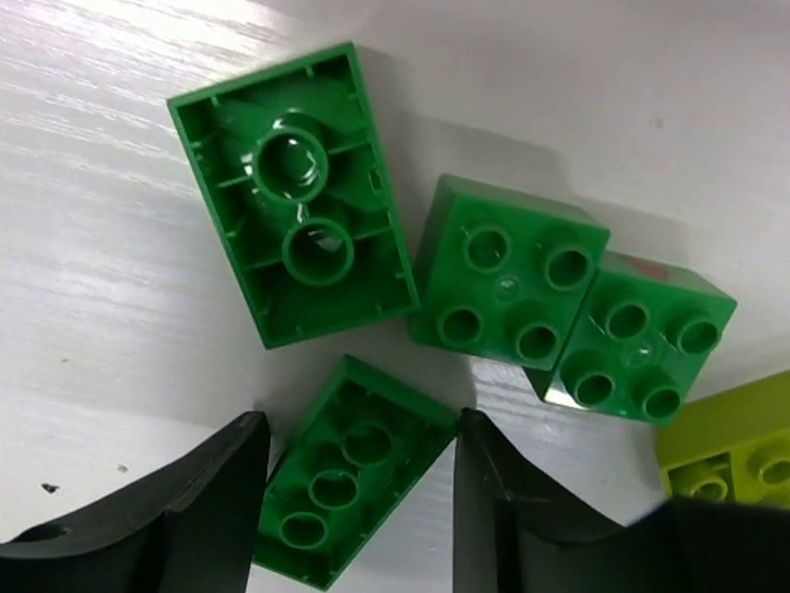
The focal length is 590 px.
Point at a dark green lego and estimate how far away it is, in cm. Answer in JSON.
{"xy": [281, 146], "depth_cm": 10.2}
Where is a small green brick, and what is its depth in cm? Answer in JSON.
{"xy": [371, 434], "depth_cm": 13.9}
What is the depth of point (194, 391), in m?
0.15
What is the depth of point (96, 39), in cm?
10.9
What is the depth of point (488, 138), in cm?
11.9
